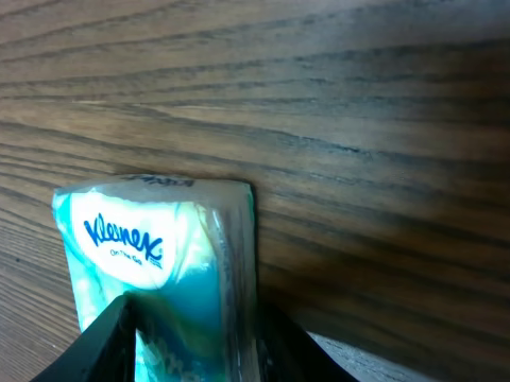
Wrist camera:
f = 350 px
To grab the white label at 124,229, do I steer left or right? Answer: Left.
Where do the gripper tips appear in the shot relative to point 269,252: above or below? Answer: Below.
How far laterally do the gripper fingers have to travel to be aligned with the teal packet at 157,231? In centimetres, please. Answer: 1.1 centimetres left.
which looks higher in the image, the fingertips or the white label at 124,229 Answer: The white label at 124,229.
